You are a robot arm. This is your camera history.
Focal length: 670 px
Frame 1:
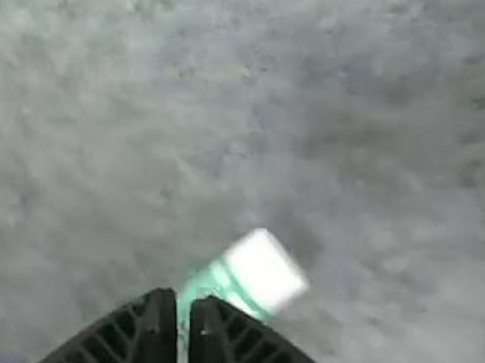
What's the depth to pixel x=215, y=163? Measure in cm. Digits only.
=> 20.4
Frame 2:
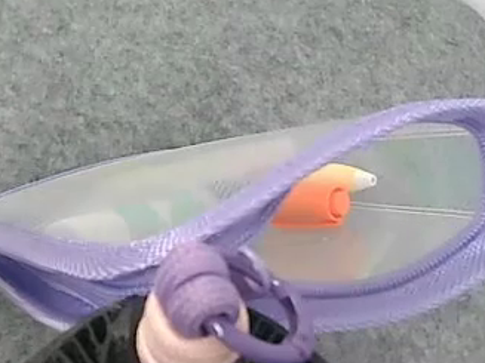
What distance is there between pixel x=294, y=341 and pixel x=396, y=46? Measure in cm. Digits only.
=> 37.6
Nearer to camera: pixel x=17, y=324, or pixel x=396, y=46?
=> pixel x=17, y=324
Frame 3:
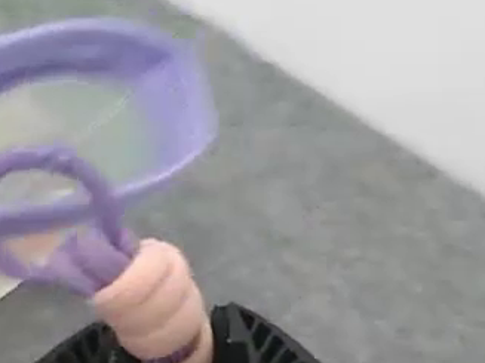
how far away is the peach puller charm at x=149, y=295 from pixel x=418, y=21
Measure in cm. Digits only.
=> 45.8
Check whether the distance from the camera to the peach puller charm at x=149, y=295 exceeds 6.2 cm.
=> Yes
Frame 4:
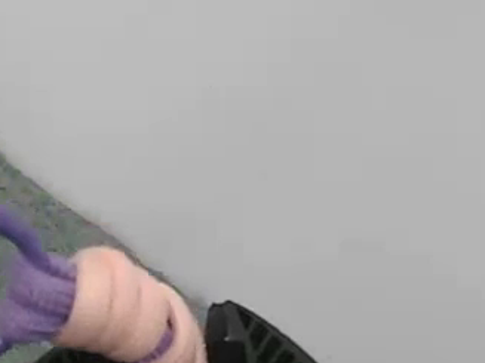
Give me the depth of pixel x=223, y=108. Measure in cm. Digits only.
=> 46.6
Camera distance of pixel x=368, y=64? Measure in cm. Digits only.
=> 45.7
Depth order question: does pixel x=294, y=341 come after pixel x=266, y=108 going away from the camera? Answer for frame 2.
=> No
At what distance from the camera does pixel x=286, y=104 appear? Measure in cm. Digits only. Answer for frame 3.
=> 52.4
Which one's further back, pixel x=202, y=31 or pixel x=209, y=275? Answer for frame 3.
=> pixel x=202, y=31
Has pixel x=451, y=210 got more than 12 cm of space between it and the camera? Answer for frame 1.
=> Yes
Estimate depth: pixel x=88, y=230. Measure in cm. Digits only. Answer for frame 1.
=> 21.1
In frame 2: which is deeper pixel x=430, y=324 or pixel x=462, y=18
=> pixel x=462, y=18
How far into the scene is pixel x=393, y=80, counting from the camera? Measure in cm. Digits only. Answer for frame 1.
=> 19.5
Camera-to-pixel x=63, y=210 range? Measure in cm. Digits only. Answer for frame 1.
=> 21.2
